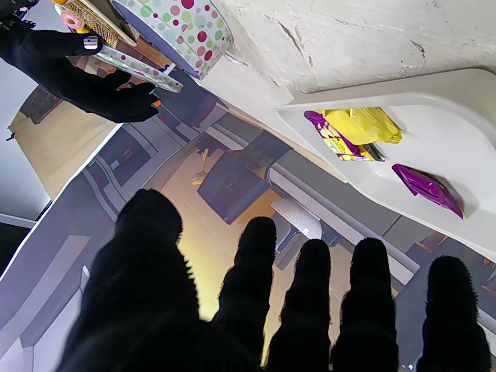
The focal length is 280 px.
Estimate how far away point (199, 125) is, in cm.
88.8
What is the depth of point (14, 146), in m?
2.608
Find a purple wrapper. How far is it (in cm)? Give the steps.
Position in the image: (428, 190)
Edge pixels: (394, 171), (457, 202)
Span in the image = √((457 - 394)² + (202 - 171)²) = 70 px
True span ≈ 7.7 cm
Depth = focal length · true span / span in the image = 280 · 7.7 / 70 = 30.8 cm
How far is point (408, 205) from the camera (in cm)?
39.0
